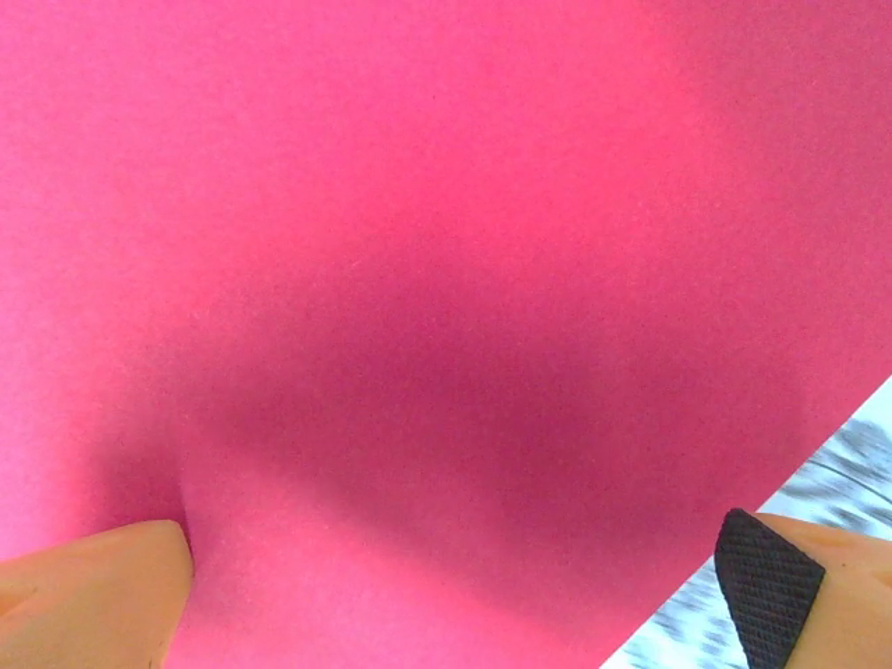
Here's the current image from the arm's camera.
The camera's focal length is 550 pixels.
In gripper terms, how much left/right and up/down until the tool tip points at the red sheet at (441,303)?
Go 3 millimeters to the left and 39 millimeters up.
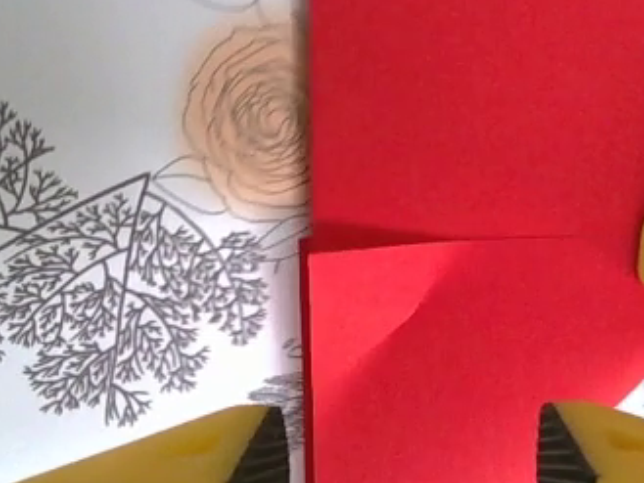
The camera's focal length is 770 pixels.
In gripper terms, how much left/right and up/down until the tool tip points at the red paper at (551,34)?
Go 30 millimeters to the right and 26 millimeters up.
